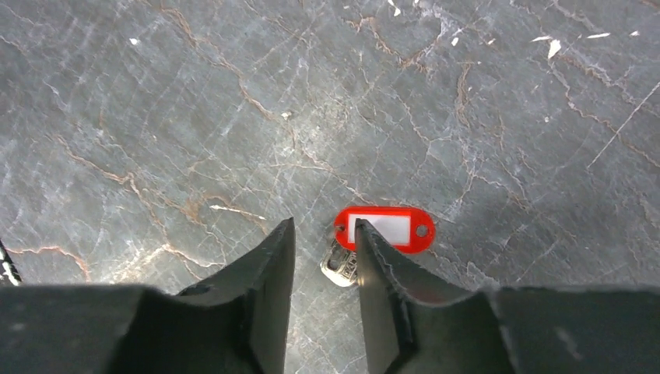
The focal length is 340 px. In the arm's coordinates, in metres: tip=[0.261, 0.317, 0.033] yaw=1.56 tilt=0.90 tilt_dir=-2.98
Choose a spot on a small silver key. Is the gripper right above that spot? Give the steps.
Small silver key: pixel (340, 259)
Where the gripper would land: (334, 220)
Offset right in the picture ≈ 0.002 m
Offset up in the picture ≈ -0.020 m
Picture right, in the arm's axes = (cos(yaw), sin(yaw)) = (cos(1.56), sin(1.56)) = (0.011, 1.000)
Picture up, in the arm's axes = (-sin(yaw), cos(yaw)) = (-1.000, 0.011)
Move = offset right × picture right + offset up × picture up = 0.002 × (0.011, 1.000) + (-0.020) × (-1.000, 0.011) = (0.020, 0.002) m
New position = tip + move = (0.261, 0.317) + (0.020, 0.002) = (0.281, 0.319) m
Length of the move = √(0.020² + 0.002²) = 0.02010 m
Lined up (within 0.02 m)? 0.02010 ≥ 0.02, so no
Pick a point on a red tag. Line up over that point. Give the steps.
Red tag: pixel (404, 224)
Where the gripper would land: (334, 220)
Offset right in the picture ≈ 0.034 m
Offset up in the picture ≈ -0.001 m
Picture right, in the arm's axes = (cos(yaw), sin(yaw)) = (cos(1.56), sin(1.56)) = (0.011, 1.000)
Picture up, in the arm's axes = (-sin(yaw), cos(yaw)) = (-1.000, 0.011)
Move = offset right × picture right + offset up × picture up = 0.034 × (0.011, 1.000) + (-0.001) × (-1.000, 0.011) = (0.001, 0.034) m
New position = tip + move = (0.261, 0.317) + (0.001, 0.034) = (0.262, 0.351) m
Length of the move = √(0.001² + 0.034²) = 0.034 m
Lined up to begin with (within 0.02 m)? 0.034 ≥ 0.02, so no
